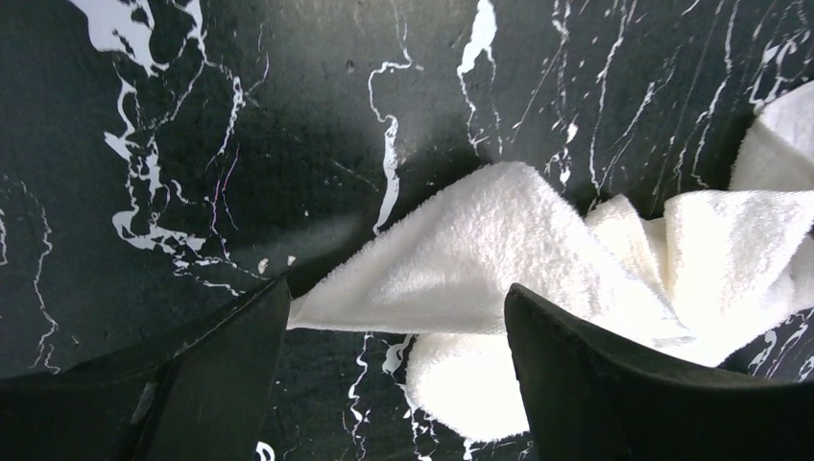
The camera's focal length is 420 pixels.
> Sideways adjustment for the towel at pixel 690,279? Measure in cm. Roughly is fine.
That's 15cm to the right.
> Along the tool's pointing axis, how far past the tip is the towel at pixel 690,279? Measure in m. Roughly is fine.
That'd be 0.04m.
